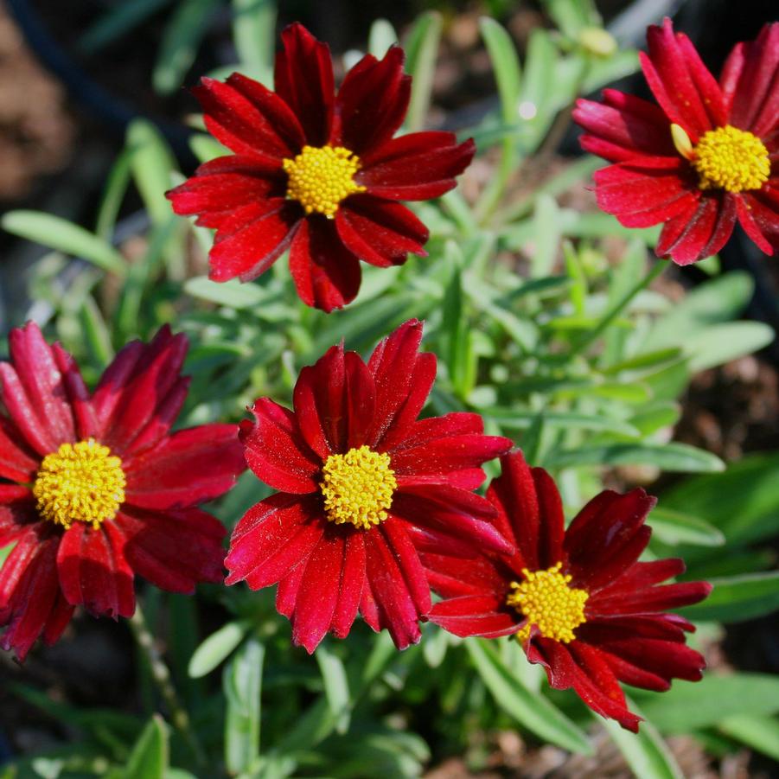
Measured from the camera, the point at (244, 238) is 8.1 inches away.
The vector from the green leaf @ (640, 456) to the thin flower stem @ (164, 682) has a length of 3.3 inches.
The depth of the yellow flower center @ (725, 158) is 8.2 inches.
